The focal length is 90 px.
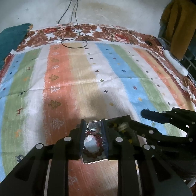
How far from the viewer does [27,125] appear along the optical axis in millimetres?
213

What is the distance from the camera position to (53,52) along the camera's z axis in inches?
17.74

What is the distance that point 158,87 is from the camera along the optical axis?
438 millimetres

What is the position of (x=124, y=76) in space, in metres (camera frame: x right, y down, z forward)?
(0.125, -0.105, 0.421)

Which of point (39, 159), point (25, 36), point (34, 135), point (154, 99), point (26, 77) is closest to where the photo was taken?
point (39, 159)

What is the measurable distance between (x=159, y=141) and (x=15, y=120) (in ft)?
1.213

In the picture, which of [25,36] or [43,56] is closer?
[43,56]

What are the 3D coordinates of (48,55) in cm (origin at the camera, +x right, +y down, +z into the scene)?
(-27.2, -24.2, 42.7)

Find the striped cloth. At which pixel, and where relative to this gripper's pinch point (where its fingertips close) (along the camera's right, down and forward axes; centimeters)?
[76,78], offset (-7.8, -11.5, 23.1)

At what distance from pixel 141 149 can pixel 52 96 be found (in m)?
0.302

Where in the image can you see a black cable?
(74,47)

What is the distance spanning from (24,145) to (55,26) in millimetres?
978

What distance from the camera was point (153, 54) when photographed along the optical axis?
76.2 cm

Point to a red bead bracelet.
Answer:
(91, 151)

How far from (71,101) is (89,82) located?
10.9cm

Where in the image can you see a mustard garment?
(181, 25)

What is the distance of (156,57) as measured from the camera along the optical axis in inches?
28.63

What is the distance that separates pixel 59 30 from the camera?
2.045 feet

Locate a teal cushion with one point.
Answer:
[4, 46]

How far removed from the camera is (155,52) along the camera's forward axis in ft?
2.628

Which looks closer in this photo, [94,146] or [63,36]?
[94,146]

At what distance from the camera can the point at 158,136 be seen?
0.297 feet
